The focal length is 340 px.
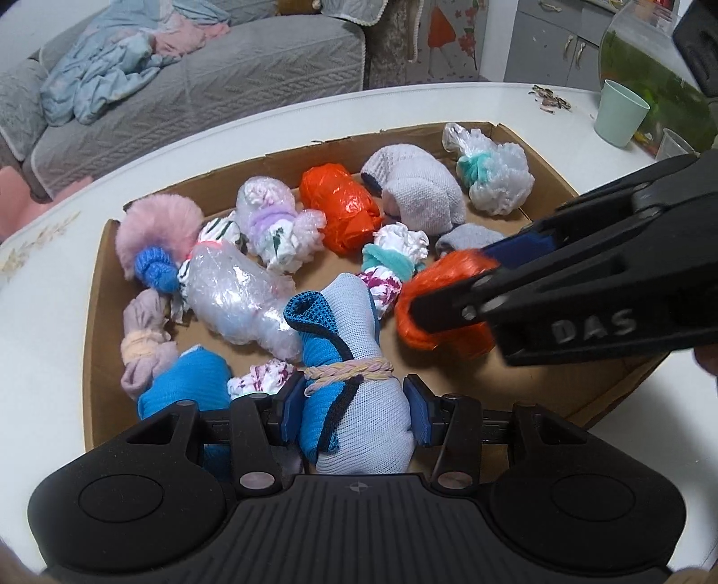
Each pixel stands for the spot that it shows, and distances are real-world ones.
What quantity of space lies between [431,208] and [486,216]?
74mm

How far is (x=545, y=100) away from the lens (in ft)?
1.20

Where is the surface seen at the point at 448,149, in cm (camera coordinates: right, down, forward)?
(7.4, -12.0, 23.0)

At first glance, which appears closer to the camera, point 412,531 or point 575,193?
point 412,531

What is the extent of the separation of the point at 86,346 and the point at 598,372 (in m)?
0.30

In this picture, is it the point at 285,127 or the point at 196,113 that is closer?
the point at 285,127

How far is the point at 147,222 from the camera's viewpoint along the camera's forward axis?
0.17 metres

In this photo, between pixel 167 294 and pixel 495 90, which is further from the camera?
pixel 495 90

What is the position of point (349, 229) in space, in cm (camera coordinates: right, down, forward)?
(-0.2, -4.3, 19.0)

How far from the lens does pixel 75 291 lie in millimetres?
217

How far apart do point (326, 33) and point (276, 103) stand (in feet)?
0.90

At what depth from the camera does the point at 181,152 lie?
1.012ft

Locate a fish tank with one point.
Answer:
(650,76)

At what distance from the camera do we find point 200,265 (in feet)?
0.58

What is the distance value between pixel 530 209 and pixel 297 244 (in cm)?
17.7

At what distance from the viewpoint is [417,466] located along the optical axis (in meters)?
0.14

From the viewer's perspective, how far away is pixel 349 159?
0.743ft

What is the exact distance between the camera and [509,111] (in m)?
0.34

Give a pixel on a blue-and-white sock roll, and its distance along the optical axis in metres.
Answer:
[359, 404], 0.118 metres

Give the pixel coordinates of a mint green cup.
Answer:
(621,112)
